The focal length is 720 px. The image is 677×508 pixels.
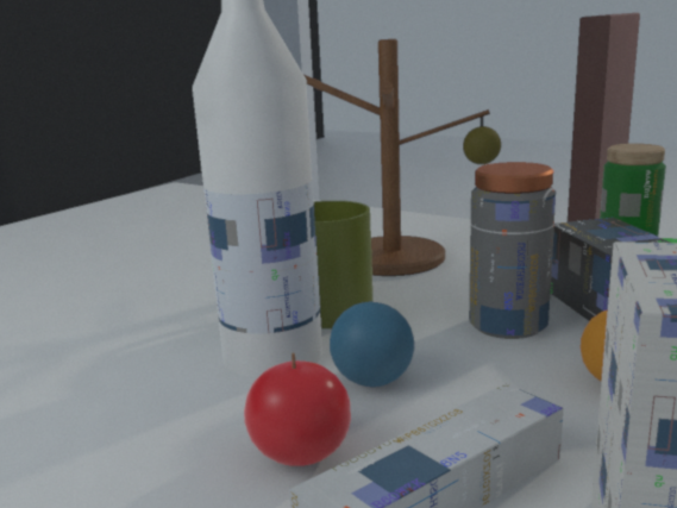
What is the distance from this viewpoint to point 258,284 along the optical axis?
22.40 inches

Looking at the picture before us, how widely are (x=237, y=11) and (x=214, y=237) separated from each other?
17.0 centimetres

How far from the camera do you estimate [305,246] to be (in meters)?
0.580

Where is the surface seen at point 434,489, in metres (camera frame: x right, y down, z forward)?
(0.052, 0.128, 0.390)

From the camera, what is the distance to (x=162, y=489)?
0.450 meters

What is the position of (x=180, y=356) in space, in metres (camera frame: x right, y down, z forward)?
(-0.142, 0.092, 0.642)

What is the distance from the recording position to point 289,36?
272.8 cm

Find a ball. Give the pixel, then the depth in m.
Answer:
[371, 344], 0.536 m

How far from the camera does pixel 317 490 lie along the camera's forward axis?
0.381 m

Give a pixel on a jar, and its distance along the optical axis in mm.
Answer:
(511, 249), 616 mm

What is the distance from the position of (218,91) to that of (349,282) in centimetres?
22.9

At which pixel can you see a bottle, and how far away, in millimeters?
[257,186], 546 millimeters

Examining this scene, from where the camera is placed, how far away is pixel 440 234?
3.190 ft

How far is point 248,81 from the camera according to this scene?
1.724 ft

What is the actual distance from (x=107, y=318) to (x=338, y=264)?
25.6 cm

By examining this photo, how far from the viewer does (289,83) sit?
0.538 metres
